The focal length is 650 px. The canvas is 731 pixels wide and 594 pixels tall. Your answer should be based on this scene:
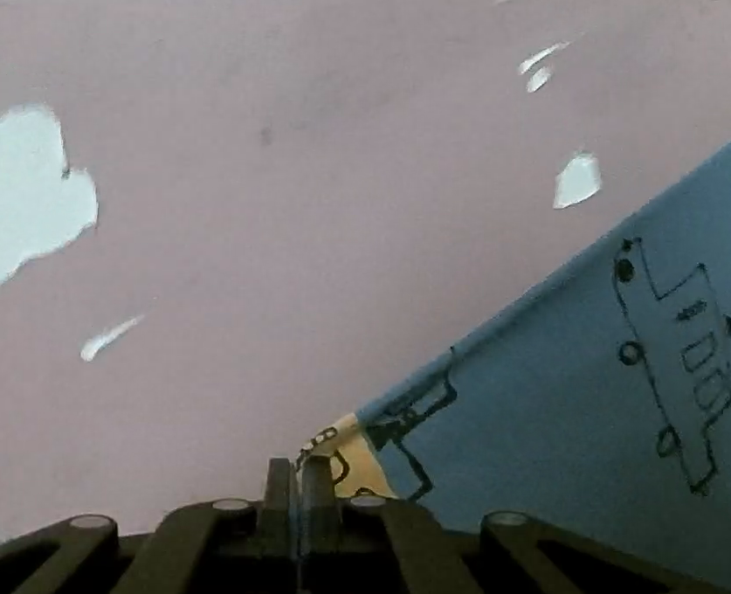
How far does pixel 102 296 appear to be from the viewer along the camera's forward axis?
0.256 metres

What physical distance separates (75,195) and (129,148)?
0.029 meters

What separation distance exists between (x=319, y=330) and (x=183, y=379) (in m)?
0.065

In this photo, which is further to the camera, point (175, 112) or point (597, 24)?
point (597, 24)

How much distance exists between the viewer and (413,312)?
12.14 inches

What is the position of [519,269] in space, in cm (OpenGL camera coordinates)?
(7.8, 1.4, -32.1)

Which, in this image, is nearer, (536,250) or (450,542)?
(450,542)

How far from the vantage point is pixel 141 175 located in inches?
9.71

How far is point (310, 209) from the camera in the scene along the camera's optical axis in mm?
275

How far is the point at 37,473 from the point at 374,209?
199 millimetres

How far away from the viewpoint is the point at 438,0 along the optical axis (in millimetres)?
263

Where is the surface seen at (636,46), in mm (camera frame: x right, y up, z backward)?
(146, 131, -304)

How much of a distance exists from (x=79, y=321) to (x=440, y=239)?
0.166m

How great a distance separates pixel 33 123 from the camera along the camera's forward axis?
0.224 m

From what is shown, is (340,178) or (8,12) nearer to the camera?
(8,12)

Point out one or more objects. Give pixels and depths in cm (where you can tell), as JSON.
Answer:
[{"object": "pants", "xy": [680, 341]}, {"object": "pink wall", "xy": [252, 60], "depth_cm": 24.7}]

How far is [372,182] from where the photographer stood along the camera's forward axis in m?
0.281

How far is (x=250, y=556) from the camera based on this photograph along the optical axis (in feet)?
0.303
